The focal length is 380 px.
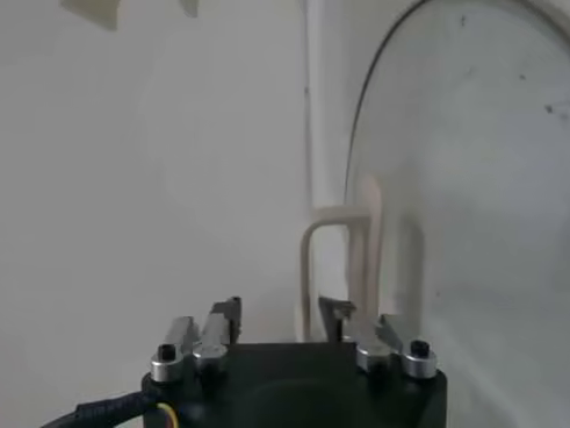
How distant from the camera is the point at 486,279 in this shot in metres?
0.161

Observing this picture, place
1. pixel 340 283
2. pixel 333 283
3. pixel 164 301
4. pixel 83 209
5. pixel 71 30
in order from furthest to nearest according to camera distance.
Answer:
pixel 164 301 > pixel 83 209 > pixel 71 30 > pixel 333 283 > pixel 340 283

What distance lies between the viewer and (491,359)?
6.34 inches

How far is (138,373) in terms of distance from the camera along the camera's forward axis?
0.638 metres

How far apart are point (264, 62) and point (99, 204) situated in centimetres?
32.8

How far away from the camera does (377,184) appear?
27.3cm

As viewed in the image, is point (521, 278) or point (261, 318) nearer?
point (521, 278)

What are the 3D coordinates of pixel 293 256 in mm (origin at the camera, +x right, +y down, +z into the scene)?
(12, 68, 614)

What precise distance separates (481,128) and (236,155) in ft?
1.470

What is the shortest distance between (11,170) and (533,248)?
65.1 cm

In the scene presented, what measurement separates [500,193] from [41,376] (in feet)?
2.460

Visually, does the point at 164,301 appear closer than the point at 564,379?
No

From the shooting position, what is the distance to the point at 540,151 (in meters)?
0.129

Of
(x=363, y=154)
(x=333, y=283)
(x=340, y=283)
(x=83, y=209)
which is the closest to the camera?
(x=363, y=154)

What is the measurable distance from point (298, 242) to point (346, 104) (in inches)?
11.52

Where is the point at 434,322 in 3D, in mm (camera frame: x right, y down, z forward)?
(79, 58, 207)

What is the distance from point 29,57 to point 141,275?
35.5 cm

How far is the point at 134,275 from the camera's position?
0.601 meters

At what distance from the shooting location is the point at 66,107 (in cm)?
53.6

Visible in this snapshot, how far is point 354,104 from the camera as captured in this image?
1.096 feet

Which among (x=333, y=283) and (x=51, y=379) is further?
(x=51, y=379)

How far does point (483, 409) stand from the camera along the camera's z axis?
16.9cm

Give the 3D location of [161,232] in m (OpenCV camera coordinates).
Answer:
(-0.194, 0.028, 0.590)
